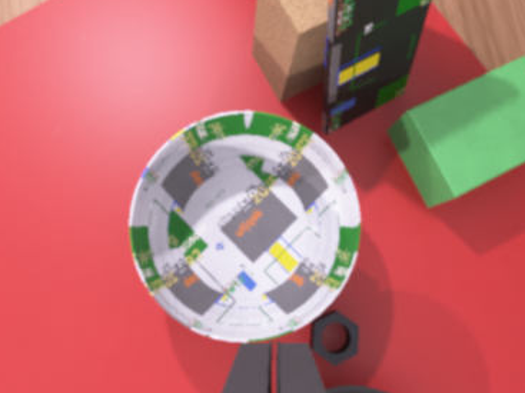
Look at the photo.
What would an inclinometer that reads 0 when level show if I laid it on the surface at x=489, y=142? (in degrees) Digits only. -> 0
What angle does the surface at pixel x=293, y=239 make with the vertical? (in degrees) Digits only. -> 90
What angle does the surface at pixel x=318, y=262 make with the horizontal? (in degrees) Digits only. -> 57
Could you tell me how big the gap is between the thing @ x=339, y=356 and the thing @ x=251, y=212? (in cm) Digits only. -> 1.7
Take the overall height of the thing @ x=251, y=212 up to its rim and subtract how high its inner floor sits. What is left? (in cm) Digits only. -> 5.3
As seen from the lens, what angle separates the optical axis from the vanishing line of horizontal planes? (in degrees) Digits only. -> 81
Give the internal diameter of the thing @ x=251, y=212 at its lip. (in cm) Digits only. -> 11.3
